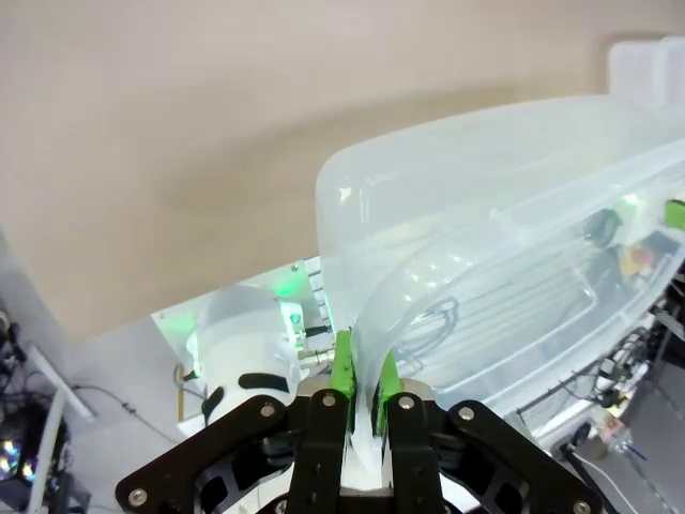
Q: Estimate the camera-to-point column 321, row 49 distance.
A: ~12.1 in
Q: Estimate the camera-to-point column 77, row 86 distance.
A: ~10.1 in
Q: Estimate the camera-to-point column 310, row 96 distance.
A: ~12.8 in
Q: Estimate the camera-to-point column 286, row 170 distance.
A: ~13.8 in
